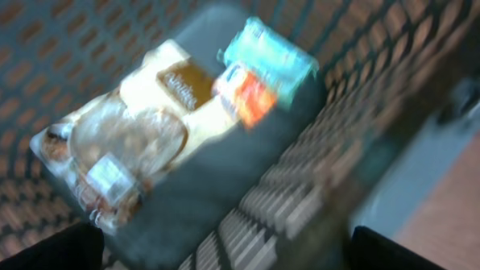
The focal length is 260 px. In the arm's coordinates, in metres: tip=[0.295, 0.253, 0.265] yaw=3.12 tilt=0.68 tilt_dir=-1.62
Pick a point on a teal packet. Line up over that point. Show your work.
Teal packet: at (280, 63)
Where the gripper would land: (217, 214)
Gap right in the image: about 0.080 m
Gap up in the image: about 0.193 m
Image right, in the arm's axes = (cos(yaw), sin(yaw)) = (cos(3.12), sin(3.12)) = (-1.000, 0.022)
Image up, in the arm's axes = (-sin(yaw), cos(yaw)) = (-0.022, -1.000)
Move = gap right * image right + gap up * image up = 0.080 * (-1.000, 0.022) + 0.193 * (-0.022, -1.000) = (-0.084, -0.191) m
Target = tip + move = (0.295, 0.253) + (-0.084, -0.191) = (0.211, 0.062) m
Length of the move = sqrt((-0.084)^2 + (-0.191)^2) = 0.209 m
Lined up before the move (within 0.02 m)? 0.209 >= 0.02, so no
